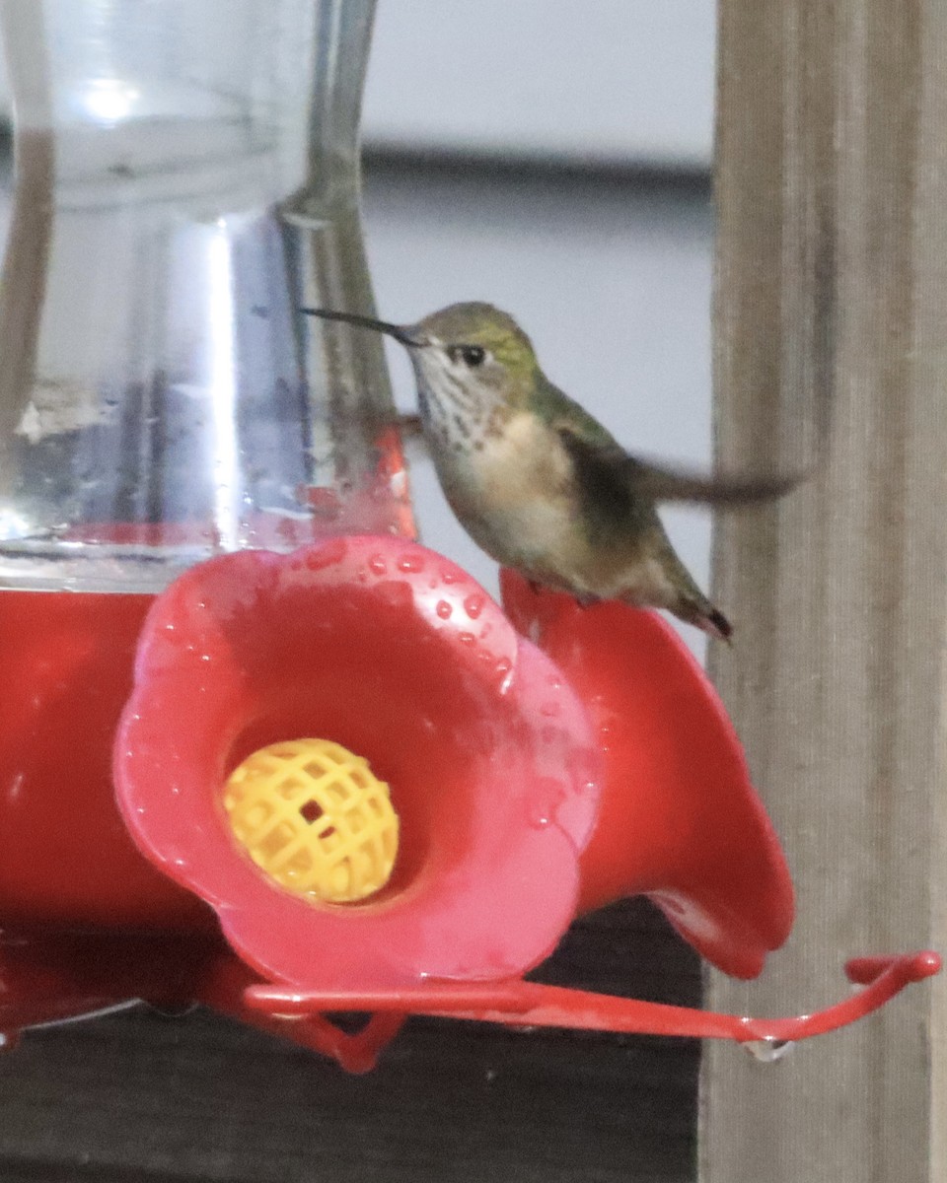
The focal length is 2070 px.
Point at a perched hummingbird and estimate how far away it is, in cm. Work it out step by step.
Pixel: (550, 469)
Opposite edges: (302, 310), (728, 626)
Apparent size = sqrt((728 - 302)^2 + (626 - 310)^2) = 530 px
Real size ≈ 7.5 cm
Distance from the camera = focal length * real size / apparent size = 2070 * 7.5 / 530 = 29.3 cm
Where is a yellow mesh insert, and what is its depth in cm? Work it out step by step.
Pixel: (314, 818)
Opposite edges: (243, 762), (387, 877)
Apparent size = sqrt((387 - 243)^2 + (877 - 762)^2) = 184 px
Real size ≈ 2.1 cm
Distance from the camera = focal length * real size / apparent size = 2070 * 2.1 / 184 = 23.6 cm
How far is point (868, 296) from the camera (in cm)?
29.1
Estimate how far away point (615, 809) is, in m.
0.256
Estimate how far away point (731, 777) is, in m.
0.257
